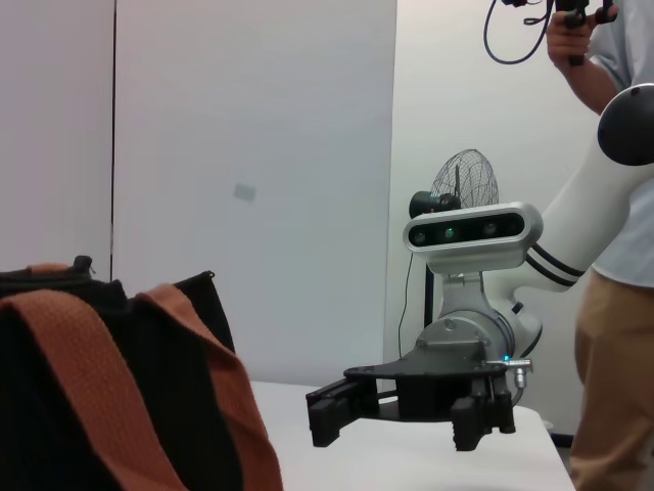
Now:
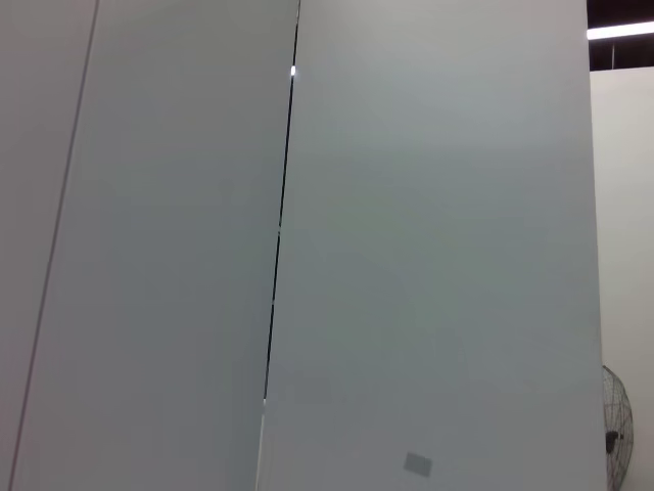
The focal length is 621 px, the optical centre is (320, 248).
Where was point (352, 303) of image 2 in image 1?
[187, 56]
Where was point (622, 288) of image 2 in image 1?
[500, 77]
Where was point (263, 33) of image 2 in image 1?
out of view
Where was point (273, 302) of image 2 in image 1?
[114, 56]
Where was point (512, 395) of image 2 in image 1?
[320, 132]
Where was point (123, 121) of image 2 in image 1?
out of view
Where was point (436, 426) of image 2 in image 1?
[260, 160]
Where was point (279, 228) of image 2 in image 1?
out of view
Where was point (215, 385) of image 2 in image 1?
[53, 122]
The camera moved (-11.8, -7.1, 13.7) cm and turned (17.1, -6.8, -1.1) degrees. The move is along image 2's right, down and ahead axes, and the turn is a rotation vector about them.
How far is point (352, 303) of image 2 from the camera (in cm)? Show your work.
In image 1: (187, 56)
Lens distortion: small
Corrected for the turn = (187, 56) rotated by (-17.1, 6.8, 1.1) degrees = (269, 247)
Parallax in x = 269 − 352 = -83 px
Pixels from centre = 269 − 320 = -51 px
Depth = (focal length × move right − pixels from centre × move ahead) ÷ parallax = (621 × (-11.8) − (-51) × 13.7) ÷ (-83) = (-7327.8 − (-698.7)) ÷ (-83) = -6629.1 ÷ (-83) = 79.9 cm
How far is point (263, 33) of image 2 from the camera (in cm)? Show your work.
In image 1: out of view, so can't triangulate
Depth by eye ≈ 81.8 cm
